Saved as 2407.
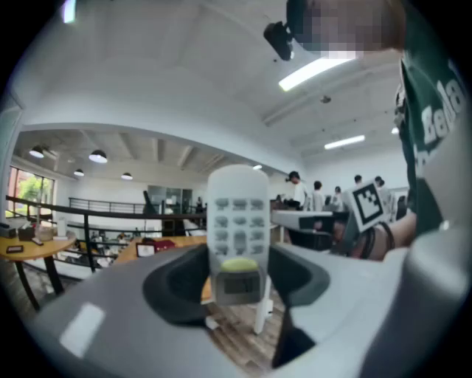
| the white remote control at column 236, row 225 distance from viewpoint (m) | 0.09 |
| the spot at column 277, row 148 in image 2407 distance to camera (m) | 3.09 |
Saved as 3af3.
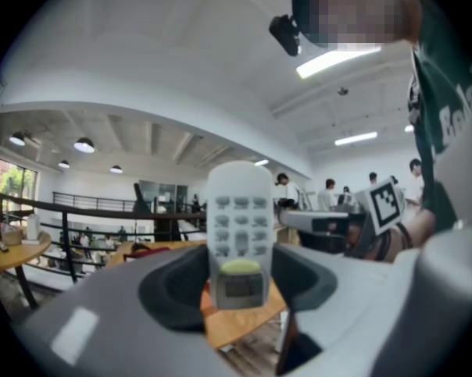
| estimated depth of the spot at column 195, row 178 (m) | 7.11 |
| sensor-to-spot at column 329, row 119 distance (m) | 2.53 |
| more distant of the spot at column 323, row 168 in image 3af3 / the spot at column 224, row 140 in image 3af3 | spot at column 323, row 168 in image 3af3 |
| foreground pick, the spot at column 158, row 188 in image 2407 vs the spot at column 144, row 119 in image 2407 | spot at column 144, row 119 in image 2407 |
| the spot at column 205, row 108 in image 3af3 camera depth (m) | 1.56 |
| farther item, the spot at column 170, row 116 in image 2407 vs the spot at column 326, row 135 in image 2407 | spot at column 326, row 135 in image 2407 |
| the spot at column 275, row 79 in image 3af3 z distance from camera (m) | 1.86 |
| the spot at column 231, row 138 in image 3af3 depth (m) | 1.81 |
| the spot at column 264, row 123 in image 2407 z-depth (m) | 2.85 |
